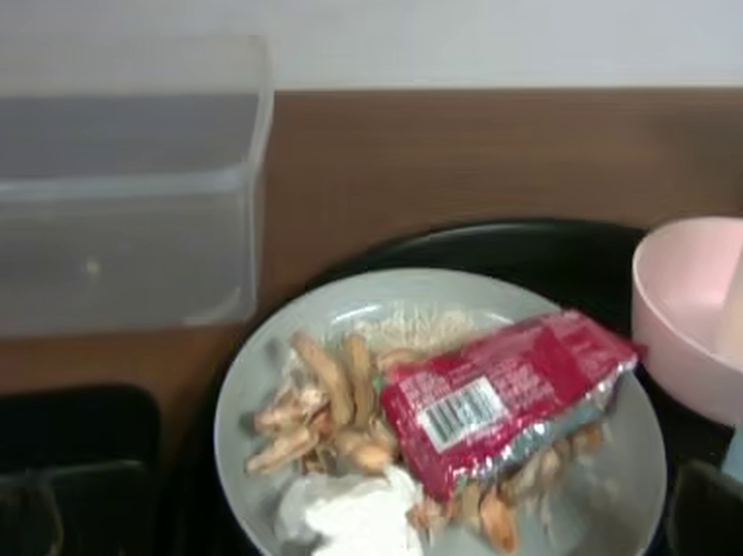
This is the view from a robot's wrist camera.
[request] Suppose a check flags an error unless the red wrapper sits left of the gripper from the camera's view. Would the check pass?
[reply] no
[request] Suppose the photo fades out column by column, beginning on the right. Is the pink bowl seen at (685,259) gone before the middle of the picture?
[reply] yes
